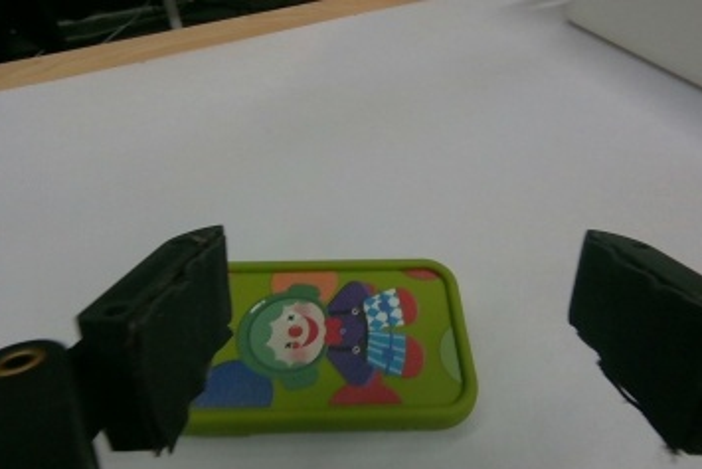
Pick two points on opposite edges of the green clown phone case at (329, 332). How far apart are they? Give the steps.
True size ≈ 7.3 cm
Edge pixels: (328, 261), (332, 427)
Apparent size = √((332 - 328)² + (427 - 261)²) = 166 px
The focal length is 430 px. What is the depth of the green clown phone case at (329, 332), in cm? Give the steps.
Distance = focal length × true size / apparent size = 430 × 7.3 / 166 = 18.9 cm
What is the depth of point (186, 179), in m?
0.257
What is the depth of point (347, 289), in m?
0.194
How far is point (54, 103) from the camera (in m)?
0.308
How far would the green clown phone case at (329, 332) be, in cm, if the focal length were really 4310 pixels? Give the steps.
Distance = focal length × true size / apparent size = 4310 × 7.3 / 166 = 189.5 cm
